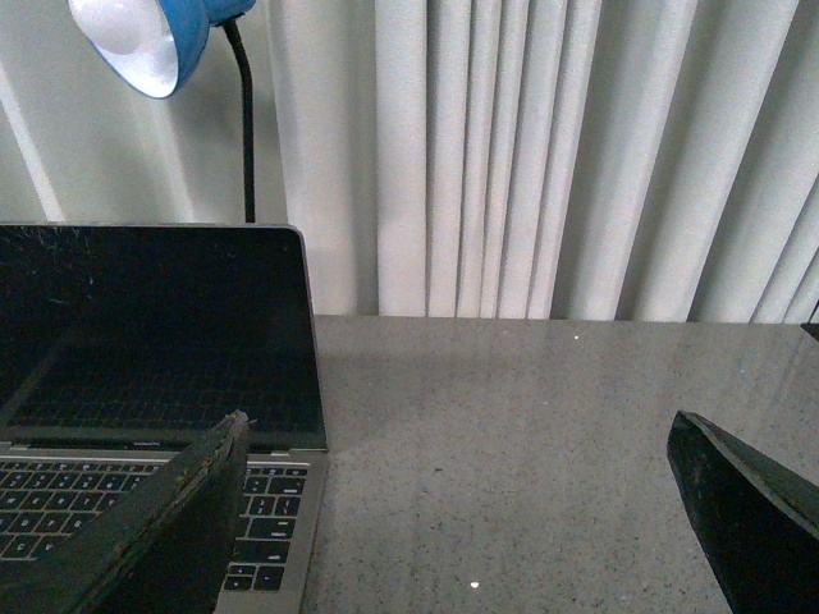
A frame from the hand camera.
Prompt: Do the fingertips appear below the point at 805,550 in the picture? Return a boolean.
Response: false

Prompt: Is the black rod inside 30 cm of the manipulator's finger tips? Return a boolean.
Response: false

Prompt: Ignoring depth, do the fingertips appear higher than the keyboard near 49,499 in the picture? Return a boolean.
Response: true

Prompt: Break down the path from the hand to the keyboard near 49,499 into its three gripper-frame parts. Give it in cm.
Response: left by 28.4 cm, down by 24.6 cm, forward by 18.5 cm

